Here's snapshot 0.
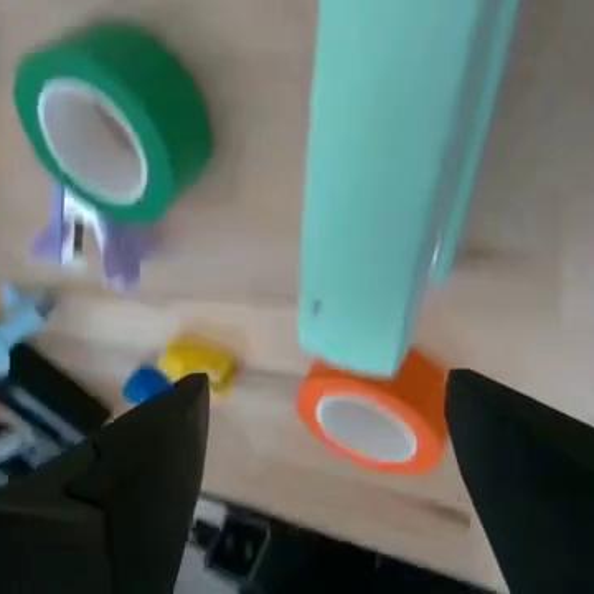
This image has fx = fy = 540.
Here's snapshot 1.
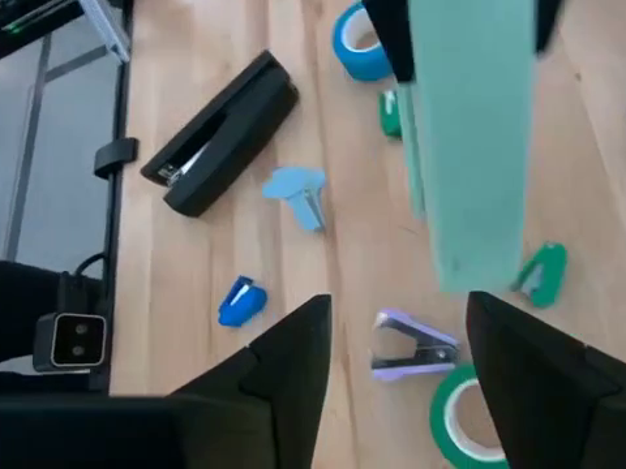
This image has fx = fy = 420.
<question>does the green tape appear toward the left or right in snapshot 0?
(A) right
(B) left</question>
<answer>(B)</answer>
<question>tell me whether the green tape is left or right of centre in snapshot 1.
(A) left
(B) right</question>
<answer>(B)</answer>
